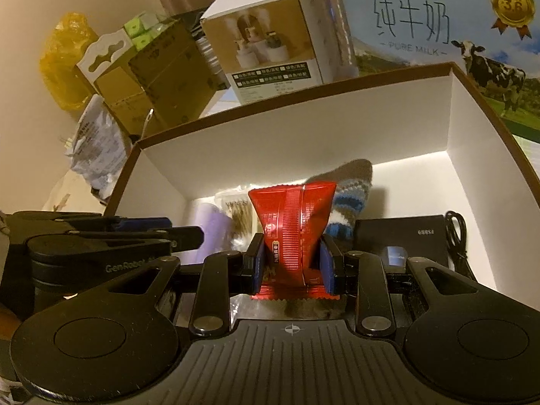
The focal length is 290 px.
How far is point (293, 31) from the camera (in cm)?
30.4
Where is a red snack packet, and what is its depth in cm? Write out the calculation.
Position in the image: (293, 213)
Edge pixels: (292, 185), (294, 298)
Size in pixels = √((294 - 292)² + (298 - 185)²) = 113 px
Physical size ≈ 5.5 cm
Distance = focal length · physical size / size in pixels = 290 · 5.5 / 113 = 14.1 cm
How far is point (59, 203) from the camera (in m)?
1.052
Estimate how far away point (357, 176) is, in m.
0.242
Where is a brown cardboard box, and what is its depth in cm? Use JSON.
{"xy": [168, 79], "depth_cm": 98.8}
